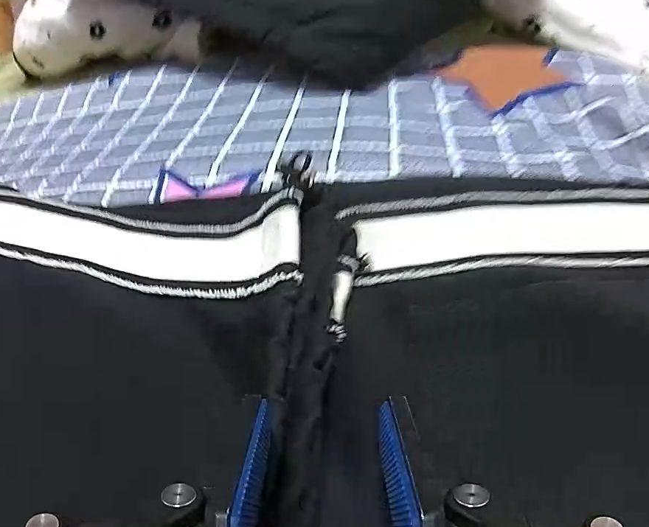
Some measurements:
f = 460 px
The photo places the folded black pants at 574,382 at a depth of 6.0 in.
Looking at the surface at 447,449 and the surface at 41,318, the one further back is the surface at 41,318.
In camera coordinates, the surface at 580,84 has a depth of 14.2 in.
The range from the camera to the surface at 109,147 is 14.9 in.
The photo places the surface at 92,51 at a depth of 21.0 in.
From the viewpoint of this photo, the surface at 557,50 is 16.2 in away.
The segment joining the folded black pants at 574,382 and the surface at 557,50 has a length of 16.2 in.
